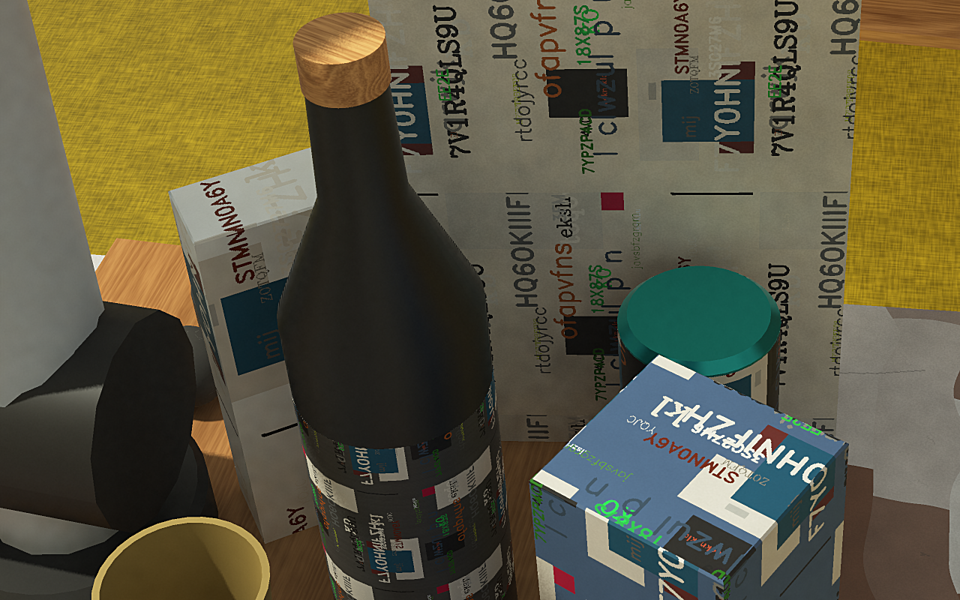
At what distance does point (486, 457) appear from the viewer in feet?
2.328

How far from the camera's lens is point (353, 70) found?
599mm

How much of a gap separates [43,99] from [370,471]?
0.604ft

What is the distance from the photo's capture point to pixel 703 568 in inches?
21.88

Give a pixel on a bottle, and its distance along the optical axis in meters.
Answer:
[388, 352], 0.652 meters

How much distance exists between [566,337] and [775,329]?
116mm

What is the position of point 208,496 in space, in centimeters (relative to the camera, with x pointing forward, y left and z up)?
(83.6, 12.1, -8.7)

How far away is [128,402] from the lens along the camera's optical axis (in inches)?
30.16

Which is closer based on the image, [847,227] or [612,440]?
[612,440]

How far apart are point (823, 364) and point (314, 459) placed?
0.825ft

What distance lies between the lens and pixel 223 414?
0.838 meters

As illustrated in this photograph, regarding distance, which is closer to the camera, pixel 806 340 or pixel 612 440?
pixel 612 440

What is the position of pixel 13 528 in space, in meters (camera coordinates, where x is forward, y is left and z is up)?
(0.803, 0.199, -0.097)

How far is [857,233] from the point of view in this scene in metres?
1.930

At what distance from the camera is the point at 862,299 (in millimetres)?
1854

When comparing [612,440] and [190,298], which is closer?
[612,440]

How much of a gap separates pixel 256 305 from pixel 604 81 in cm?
16.7

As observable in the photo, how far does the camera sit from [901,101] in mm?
2093
